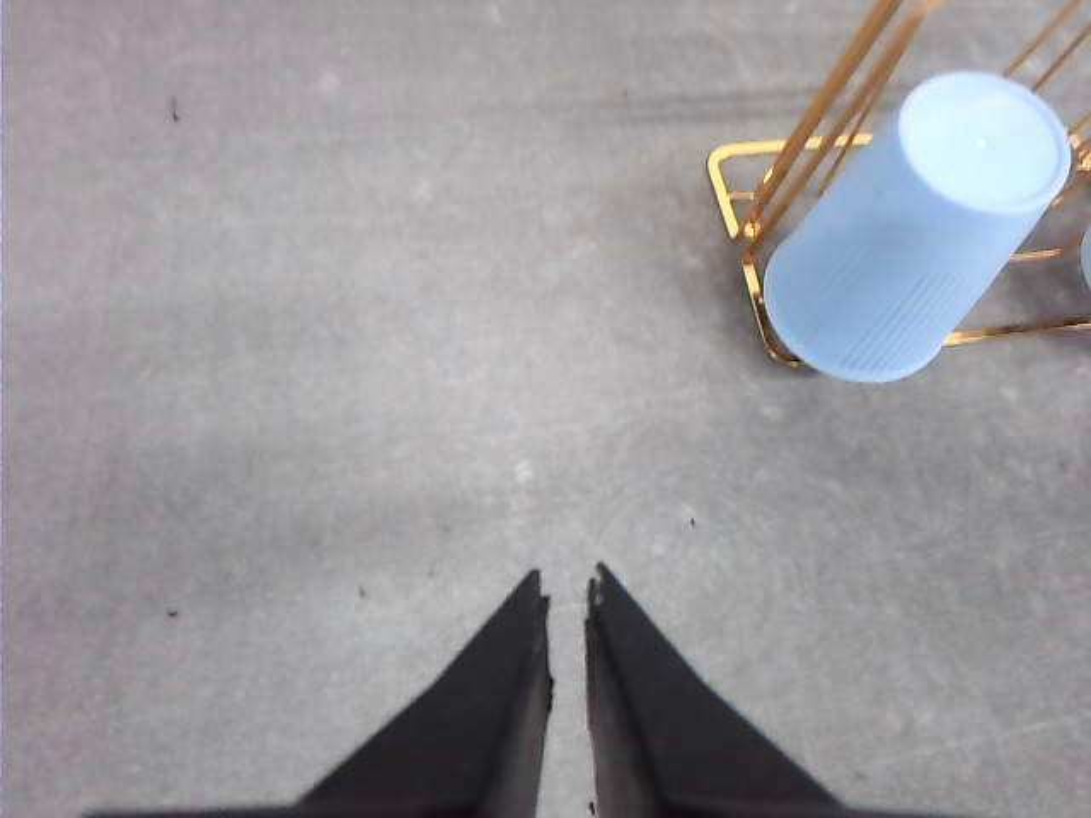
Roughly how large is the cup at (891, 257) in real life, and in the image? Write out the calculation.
Physical span ≈ 12.9 cm
Endpoints: (806, 362), (1028, 90)
Apparent span = sqrt((1028 - 806)^2 + (362 - 90)^2) = 351 px
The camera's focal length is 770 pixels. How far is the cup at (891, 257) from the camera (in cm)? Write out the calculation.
Depth = focal length * physical span / apparent span = 770 * 12.9 / 351 = 28.3 cm
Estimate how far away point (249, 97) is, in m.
0.405
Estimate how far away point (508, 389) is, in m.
0.366
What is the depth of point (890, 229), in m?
0.271
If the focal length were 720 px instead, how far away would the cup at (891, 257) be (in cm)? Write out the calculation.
Depth = focal length * physical span / apparent span = 720 * 12.9 / 351 = 26.5 cm
